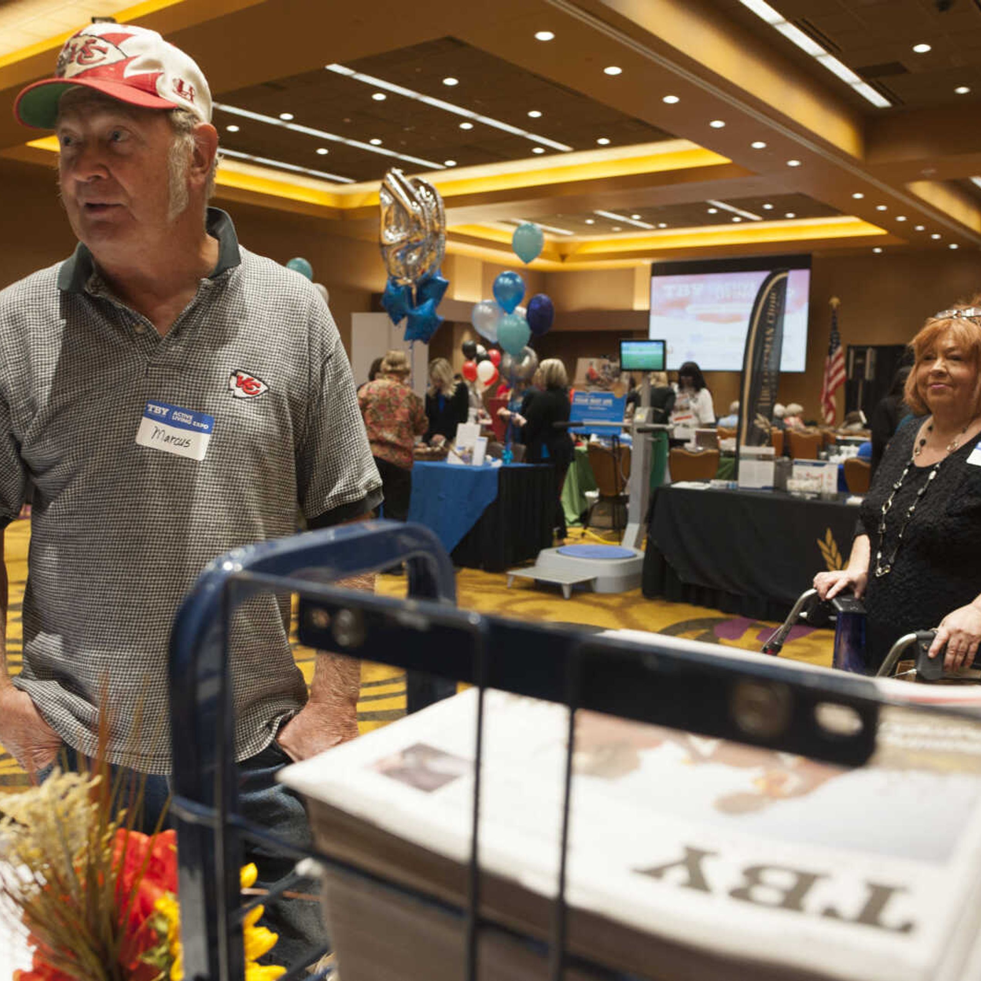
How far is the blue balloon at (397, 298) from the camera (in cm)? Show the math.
Opposite edges: (393, 278), (394, 323)
Actual size ≈ 32.2 cm
Size in pixels = √((394 − 393)² + (323 − 278)²) = 45 px
Focal length ≈ 960 px
Distance from the camera = focal length × actual size / size in pixels = 960 × 32.2 / 45 = 686.9 cm
